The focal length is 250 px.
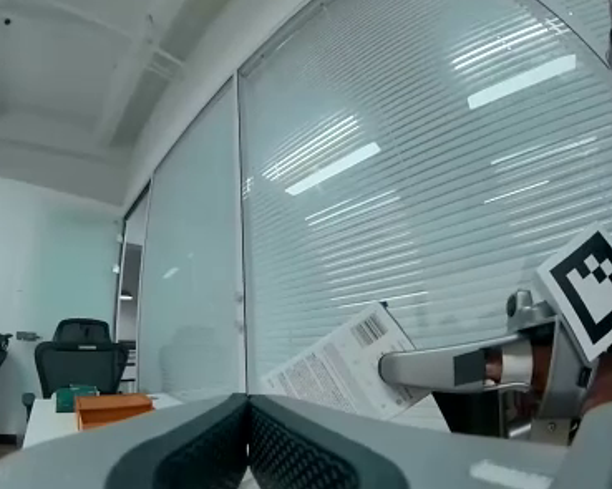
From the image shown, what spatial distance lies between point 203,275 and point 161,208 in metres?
0.822

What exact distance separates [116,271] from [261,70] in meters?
2.296

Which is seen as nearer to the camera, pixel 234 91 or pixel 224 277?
pixel 224 277

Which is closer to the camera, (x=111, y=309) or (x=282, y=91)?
(x=282, y=91)

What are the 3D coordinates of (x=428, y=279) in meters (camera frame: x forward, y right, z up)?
(0.522, 0.259, -0.068)

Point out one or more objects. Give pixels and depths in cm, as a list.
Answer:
- bandage box [340, 358]: 20.4 cm

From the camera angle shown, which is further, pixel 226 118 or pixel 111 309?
pixel 111 309

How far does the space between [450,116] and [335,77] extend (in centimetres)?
42.9

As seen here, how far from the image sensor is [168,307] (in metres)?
1.142

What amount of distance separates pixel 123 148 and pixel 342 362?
3.686 m

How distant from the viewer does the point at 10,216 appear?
1.348m

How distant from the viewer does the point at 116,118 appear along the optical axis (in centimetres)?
226.1

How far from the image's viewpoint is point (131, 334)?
6.497ft

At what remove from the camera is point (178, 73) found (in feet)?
6.103

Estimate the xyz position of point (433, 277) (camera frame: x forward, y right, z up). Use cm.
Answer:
(51.8, 26.8, -6.3)

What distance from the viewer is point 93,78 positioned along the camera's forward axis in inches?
71.55

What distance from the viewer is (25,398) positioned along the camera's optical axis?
26.92 inches

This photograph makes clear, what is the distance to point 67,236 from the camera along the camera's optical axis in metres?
1.777
